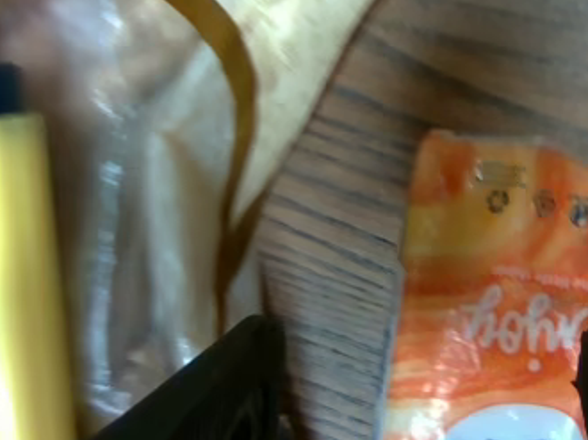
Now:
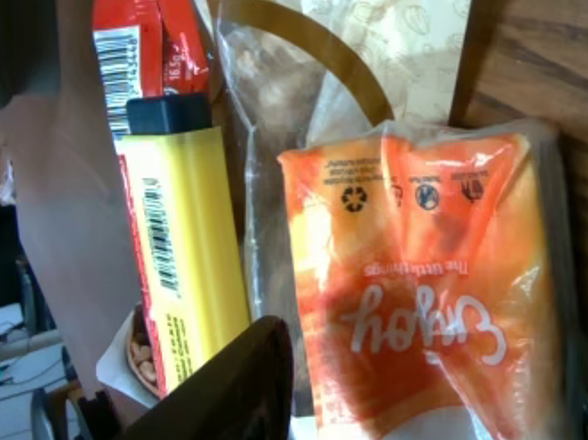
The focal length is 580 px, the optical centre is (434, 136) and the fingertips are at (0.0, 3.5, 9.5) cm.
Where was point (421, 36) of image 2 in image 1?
[312, 26]
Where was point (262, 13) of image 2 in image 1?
out of view
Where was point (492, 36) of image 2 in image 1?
[359, 34]
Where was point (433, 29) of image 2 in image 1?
[327, 21]
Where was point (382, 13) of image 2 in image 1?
out of view
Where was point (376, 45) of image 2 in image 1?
[264, 29]
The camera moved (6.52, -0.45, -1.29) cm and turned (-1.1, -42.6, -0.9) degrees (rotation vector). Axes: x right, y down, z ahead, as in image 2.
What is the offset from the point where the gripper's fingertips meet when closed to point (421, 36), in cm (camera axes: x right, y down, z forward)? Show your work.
Match in image 1: (312, 26)
Lens distortion: small
With the camera's turn undone = (312, 26) rotated by (1.1, 42.6, 0.9) degrees = (781, -1)
Shift in x = 781 - 421 = 360 px
Pixels from centre = 781 - 434 = 347 px
Depth = (focal length × move right - pixels from centre × move ahead) / shift = (580 × 6.52 - 347 × (-1.29)) / 360 = (3781.6 - (-447.63)) / 360 = 4229.23 / 360 = 11.7 cm
Right of the camera = (x - centre x) × depth / focal length = (421 - 434) × 11.7 / 580 = -0.3 cm
Down from the camera = (y - centre y) × depth / focal length = (36 - 136) × 11.7 / 580 = -2.0 cm
From the fingertips = (right, down, depth) - fingertips = (-0.3, -2.0, 11.7) - (0.0, 3.5, 9.5) = (-0.3, -5.5, 2.2) cm
If I closed now, would that point be between the fingertips? no
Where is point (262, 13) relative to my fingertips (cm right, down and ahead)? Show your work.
Match in image 1: out of view, so can't triangulate
Depth by eye ≈ 11.4 cm
Right of the camera = (x - centre x) × depth / focal length = (262 - 434) × 11.4 / 580 = -3.4 cm
Down from the camera = (y - centre y) × depth / focal length = (13 - 136) × 11.4 / 580 = -2.4 cm
From the fingertips = (right, down, depth) - fingertips = (-3.4, -2.4, 11.4) - (0.0, 3.5, 9.5) = (-3.4, -5.9, 1.9) cm
If I closed now, would that point be between the fingertips? no
